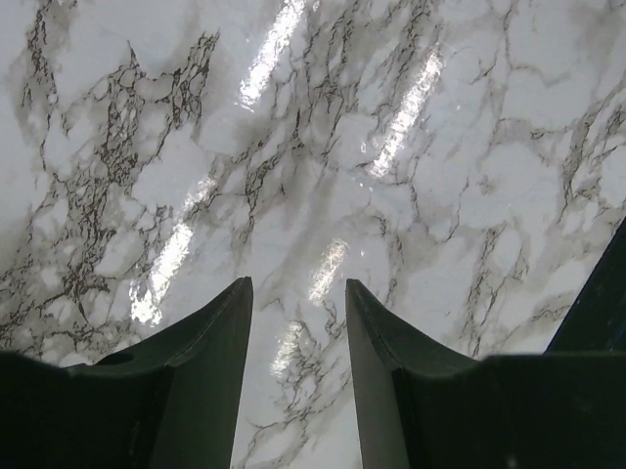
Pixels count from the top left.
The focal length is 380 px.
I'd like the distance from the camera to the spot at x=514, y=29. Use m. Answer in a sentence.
The spot at x=514, y=29 sits 0.297 m from the camera.
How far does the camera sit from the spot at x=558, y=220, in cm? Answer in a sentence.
Looking through the camera, the spot at x=558, y=220 is about 33.4 cm away.
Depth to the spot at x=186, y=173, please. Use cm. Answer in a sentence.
The distance between the lens and the spot at x=186, y=173 is 26.8 cm.
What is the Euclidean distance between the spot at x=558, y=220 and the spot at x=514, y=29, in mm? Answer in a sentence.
The straight-line distance between the spot at x=558, y=220 and the spot at x=514, y=29 is 163 mm.
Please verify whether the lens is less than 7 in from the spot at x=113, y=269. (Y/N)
N
